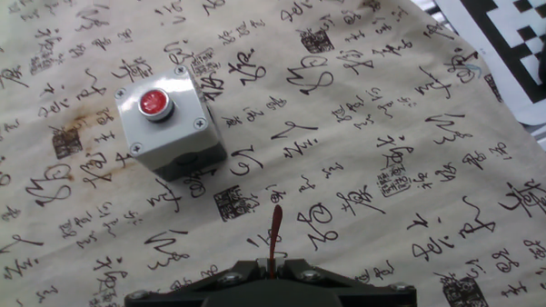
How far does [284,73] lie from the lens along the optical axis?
0.46 metres

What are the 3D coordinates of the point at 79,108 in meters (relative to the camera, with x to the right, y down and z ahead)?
(-0.221, -0.051, 0.474)

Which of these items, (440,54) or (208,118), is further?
(440,54)

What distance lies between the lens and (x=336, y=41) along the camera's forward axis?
46.5 centimetres

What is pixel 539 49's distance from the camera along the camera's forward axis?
43.8 centimetres

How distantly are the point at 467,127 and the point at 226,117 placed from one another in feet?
0.82

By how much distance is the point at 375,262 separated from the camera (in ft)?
1.26

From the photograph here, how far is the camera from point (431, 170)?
408 mm

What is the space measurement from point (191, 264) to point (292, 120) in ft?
0.59

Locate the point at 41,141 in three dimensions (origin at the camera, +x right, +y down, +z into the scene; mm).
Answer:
(-259, -14, 466)

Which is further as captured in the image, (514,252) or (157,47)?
(157,47)

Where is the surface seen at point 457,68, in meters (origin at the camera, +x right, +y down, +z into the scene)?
(0.197, -0.091, 0.437)

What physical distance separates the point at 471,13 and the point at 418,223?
0.823ft

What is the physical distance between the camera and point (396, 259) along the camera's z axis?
0.38 metres

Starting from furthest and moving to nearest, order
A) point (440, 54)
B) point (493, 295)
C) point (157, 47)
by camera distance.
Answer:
point (157, 47) → point (440, 54) → point (493, 295)

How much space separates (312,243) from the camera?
15.60 inches

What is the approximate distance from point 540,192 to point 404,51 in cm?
19.5

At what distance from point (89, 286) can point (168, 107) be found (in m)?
0.20

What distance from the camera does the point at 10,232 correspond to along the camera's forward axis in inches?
17.04

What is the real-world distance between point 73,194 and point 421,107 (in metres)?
0.38

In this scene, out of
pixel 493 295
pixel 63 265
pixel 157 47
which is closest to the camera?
pixel 493 295

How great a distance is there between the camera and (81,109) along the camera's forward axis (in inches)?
18.65
